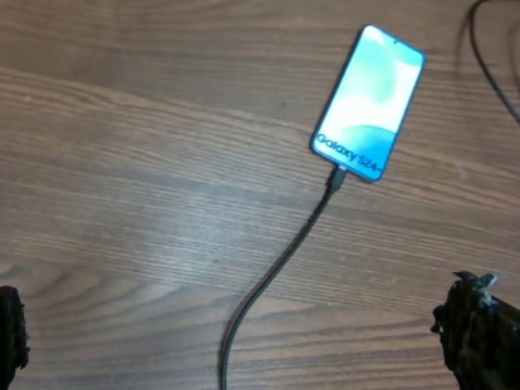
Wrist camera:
(1) Is the phone still farther away than 50 cm along the line the tool tip is pointing?
Solution: no
(2) left/right distance from the fingertips to the phone
Solution: right: 12.9 cm
